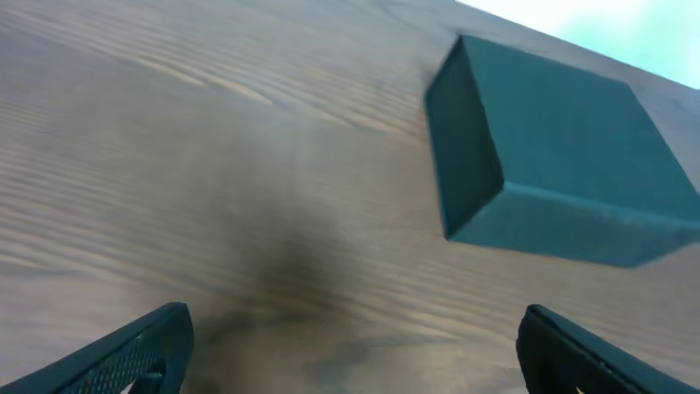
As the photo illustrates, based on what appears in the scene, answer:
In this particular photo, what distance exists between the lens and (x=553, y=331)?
8.0cm

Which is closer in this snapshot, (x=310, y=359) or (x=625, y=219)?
(x=310, y=359)

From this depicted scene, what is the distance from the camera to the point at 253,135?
0.302m

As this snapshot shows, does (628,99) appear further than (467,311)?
Yes

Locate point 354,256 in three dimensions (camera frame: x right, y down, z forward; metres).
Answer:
(0.002, 0.044, 0.268)

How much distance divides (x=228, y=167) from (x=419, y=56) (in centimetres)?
29.1

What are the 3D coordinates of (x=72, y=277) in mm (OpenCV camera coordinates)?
(-165, 47, 207)

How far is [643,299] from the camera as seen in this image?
1.081ft

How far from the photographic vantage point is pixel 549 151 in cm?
26.9

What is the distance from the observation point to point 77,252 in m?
0.215

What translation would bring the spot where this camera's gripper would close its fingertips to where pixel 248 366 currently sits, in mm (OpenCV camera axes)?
(-60, 66, 114)

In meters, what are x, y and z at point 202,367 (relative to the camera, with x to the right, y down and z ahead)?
(-0.086, 0.097, 0.202)

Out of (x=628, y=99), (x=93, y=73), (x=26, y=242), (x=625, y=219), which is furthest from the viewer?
(x=628, y=99)

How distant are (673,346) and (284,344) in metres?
0.337

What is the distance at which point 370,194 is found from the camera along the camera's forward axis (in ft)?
0.996

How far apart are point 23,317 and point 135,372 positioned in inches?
7.13

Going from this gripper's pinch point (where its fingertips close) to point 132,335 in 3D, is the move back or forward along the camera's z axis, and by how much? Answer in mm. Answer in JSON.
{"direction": "back", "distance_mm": 23}

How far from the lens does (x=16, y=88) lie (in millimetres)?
264

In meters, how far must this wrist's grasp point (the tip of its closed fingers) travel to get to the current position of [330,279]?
0.160

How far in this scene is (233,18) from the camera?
1.250 feet

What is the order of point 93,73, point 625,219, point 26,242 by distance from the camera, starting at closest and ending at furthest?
point 26,242, point 625,219, point 93,73

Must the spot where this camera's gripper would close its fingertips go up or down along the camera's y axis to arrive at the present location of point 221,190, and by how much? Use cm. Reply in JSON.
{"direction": "up", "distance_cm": 3.9}

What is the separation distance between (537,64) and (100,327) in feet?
1.333

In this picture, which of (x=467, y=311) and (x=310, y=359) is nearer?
(x=310, y=359)

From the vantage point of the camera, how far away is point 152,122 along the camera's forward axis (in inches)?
11.08

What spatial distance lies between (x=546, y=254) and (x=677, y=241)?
0.102 meters

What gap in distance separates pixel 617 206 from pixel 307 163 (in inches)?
9.44
